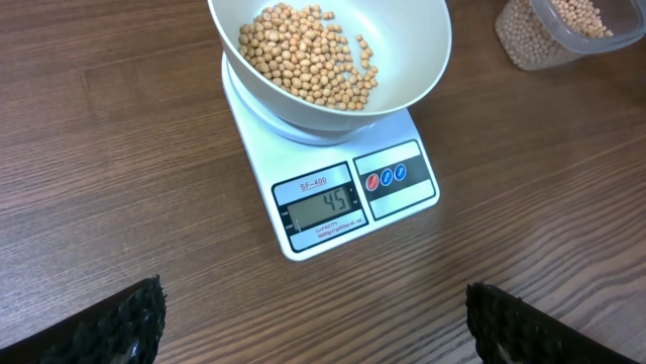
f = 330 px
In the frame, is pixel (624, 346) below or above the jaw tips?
Below.
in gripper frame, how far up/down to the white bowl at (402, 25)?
7.0 cm up.
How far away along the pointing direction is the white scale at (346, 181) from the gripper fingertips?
17.0 cm.
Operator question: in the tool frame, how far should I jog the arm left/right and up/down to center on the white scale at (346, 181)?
1.9 cm to the right, 4.4 cm down.
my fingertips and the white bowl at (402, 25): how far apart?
24.5 cm.
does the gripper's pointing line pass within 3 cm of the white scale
No.
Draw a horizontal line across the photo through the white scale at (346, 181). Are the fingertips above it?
No.
